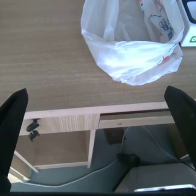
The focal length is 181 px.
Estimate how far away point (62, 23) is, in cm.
49.9
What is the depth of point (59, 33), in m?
0.48
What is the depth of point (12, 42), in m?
0.46
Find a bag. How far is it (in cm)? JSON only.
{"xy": [133, 43], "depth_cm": 31.9}
